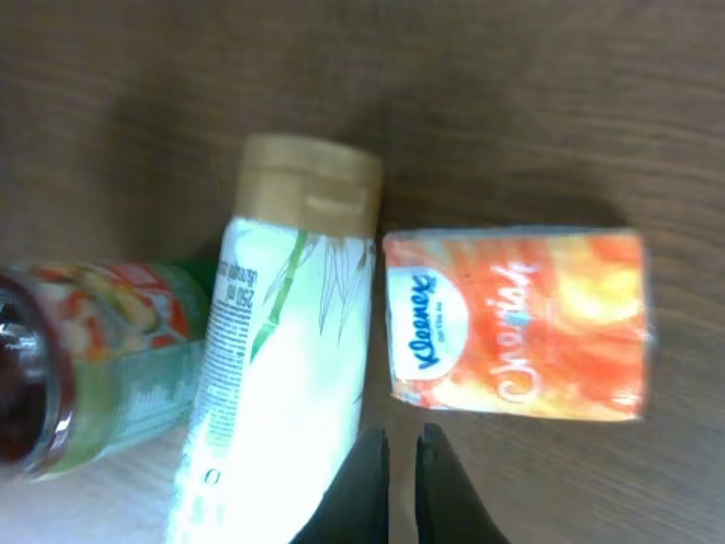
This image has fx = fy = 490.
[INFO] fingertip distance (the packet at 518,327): 0.056 m
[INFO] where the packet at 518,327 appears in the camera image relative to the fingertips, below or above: above
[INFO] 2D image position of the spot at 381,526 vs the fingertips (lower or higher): lower
